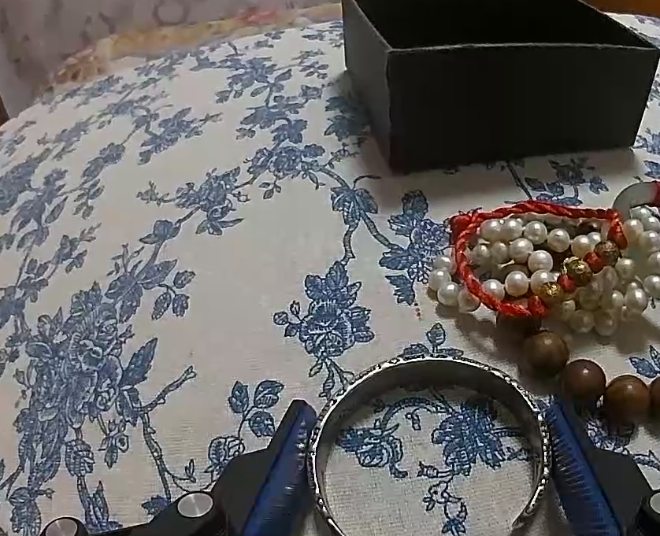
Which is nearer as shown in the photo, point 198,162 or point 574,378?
point 574,378

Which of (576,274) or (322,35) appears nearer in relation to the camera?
(576,274)

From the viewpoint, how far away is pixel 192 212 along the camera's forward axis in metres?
0.203

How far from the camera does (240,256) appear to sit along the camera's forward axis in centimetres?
18.1

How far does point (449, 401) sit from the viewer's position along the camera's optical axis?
0.129 meters

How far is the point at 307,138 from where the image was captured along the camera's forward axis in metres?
0.233

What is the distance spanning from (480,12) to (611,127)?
121mm

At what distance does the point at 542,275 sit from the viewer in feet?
0.430

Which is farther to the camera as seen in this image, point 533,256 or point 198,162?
point 198,162

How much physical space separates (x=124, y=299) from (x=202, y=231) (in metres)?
0.043

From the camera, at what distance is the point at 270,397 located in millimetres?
138

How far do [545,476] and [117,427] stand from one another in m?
0.125

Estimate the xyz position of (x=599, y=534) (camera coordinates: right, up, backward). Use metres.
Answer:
(0.045, -0.047, -0.065)

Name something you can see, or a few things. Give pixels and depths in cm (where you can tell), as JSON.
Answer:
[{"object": "black box", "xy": [498, 69], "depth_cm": 16.8}, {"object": "silver cuff bangle", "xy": [431, 467]}, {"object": "tablecloth", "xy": [120, 264], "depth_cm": 18.7}, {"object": "red cord bracelet", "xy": [498, 256]}]

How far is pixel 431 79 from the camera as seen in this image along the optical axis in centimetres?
17.0

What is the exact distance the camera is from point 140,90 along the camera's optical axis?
0.313 metres

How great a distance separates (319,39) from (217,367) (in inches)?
10.85

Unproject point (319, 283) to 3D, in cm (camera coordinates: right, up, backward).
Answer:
(-0.4, -0.5, -16.6)
